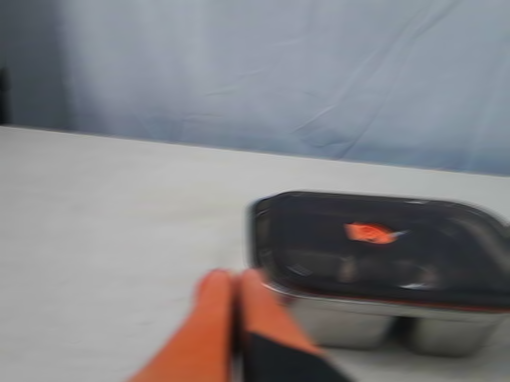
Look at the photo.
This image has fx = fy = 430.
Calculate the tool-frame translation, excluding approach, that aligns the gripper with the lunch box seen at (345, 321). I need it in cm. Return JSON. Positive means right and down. {"right_cm": 9, "down_cm": 15}
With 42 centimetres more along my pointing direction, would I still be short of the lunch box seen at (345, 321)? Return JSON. {"result": false}
